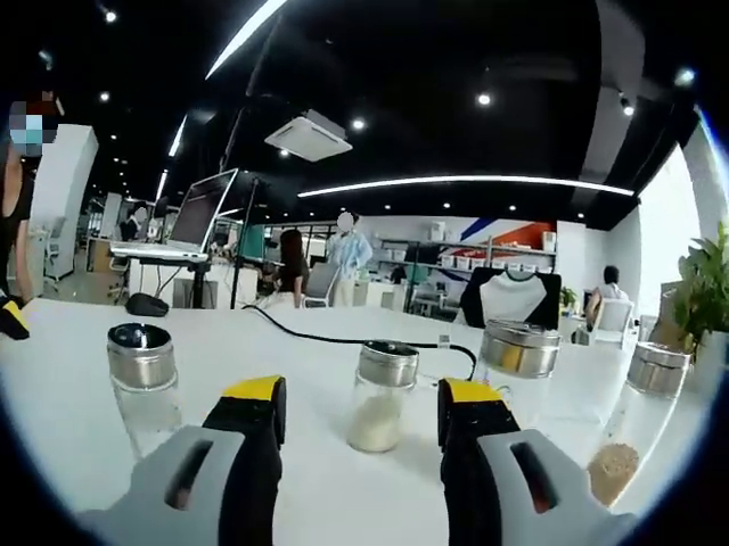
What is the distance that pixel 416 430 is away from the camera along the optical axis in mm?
187

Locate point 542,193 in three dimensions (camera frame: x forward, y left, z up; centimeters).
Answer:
(343.8, -341.9, 150.3)

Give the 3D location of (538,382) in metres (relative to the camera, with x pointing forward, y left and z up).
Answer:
(0.099, -0.100, -0.062)

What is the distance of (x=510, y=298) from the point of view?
84.0 centimetres

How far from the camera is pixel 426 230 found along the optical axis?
5.383m

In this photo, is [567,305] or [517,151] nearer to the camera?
[567,305]

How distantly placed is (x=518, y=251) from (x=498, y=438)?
4.981 metres

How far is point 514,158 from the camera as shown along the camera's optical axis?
2.801 meters

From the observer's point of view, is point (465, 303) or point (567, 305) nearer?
point (465, 303)

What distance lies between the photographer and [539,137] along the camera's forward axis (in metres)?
2.086

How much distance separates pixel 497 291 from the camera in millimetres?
904

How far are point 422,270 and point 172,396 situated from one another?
385.9cm

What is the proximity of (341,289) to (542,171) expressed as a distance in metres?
3.559

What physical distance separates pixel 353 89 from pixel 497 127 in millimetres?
1846

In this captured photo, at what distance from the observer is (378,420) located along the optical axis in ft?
0.493

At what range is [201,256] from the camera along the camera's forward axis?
47.7 cm

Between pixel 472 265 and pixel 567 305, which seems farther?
pixel 472 265

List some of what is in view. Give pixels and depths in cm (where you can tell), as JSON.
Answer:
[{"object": "silver lid", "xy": [388, 366], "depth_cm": 15.3}, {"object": "white table", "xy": [68, 455]}]
